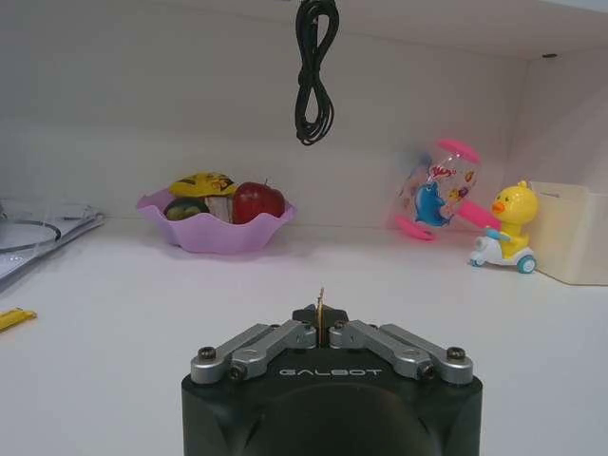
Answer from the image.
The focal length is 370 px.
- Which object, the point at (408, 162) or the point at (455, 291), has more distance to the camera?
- the point at (408, 162)
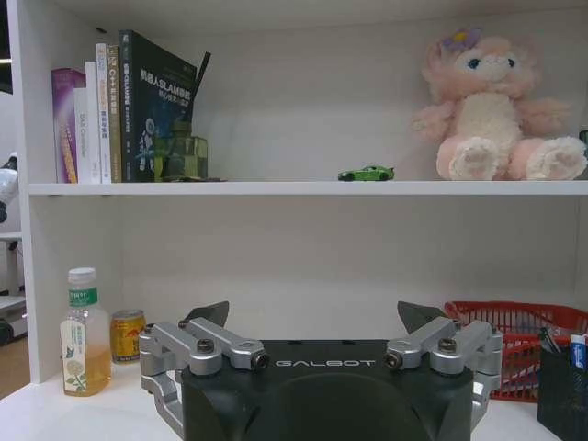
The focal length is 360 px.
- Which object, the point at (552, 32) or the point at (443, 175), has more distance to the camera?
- the point at (552, 32)
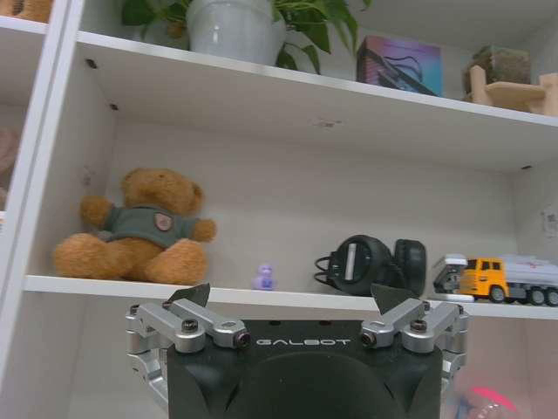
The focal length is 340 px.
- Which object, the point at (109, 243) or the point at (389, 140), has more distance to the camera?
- the point at (389, 140)
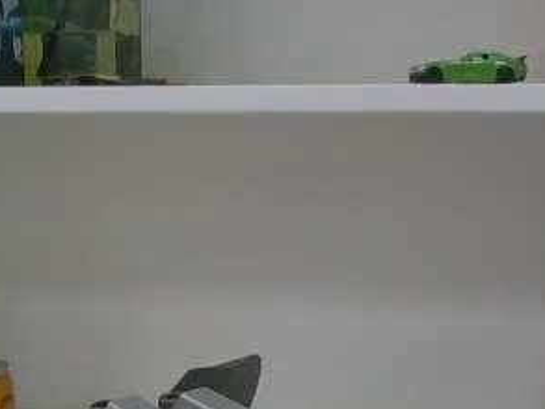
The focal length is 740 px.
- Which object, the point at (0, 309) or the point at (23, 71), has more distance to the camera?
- the point at (0, 309)
